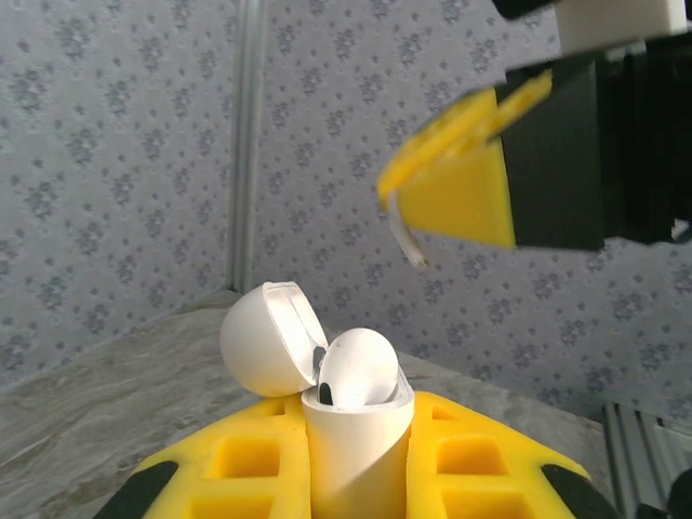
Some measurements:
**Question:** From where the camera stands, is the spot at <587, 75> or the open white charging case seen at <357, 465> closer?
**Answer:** open white charging case seen at <357, 465>

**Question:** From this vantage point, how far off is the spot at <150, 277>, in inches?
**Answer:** 28.5

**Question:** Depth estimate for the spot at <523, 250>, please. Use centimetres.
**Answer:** 66.6

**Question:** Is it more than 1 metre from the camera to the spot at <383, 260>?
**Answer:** no

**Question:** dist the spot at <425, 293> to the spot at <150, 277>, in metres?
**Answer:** 0.478

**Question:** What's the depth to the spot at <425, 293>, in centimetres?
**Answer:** 75.5

